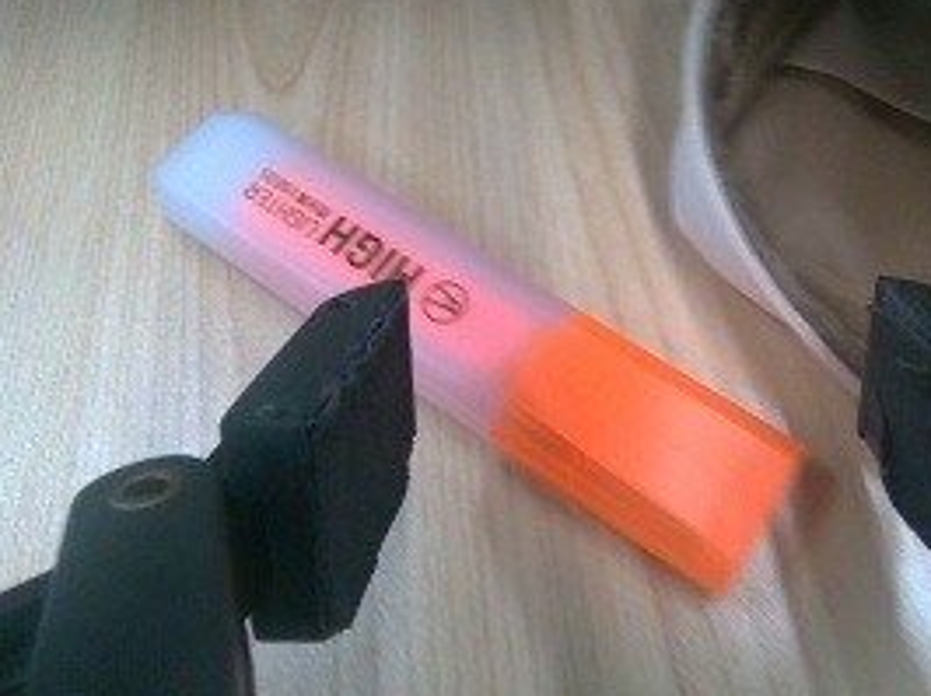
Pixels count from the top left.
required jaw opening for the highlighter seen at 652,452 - 23 millimetres
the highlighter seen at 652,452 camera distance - 107 millimetres
